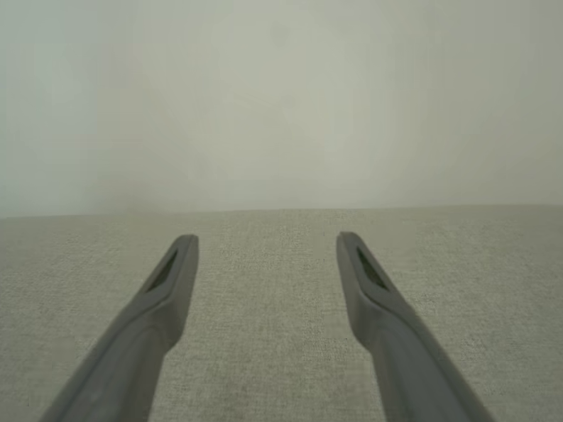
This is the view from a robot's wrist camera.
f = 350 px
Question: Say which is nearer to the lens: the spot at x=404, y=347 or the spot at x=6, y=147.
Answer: The spot at x=404, y=347

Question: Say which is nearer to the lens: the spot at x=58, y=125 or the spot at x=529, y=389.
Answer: The spot at x=529, y=389

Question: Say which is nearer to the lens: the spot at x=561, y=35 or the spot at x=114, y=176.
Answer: The spot at x=561, y=35

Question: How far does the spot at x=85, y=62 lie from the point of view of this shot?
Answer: Approximately 46.7 cm

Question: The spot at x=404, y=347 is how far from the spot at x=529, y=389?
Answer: Approximately 14.4 cm

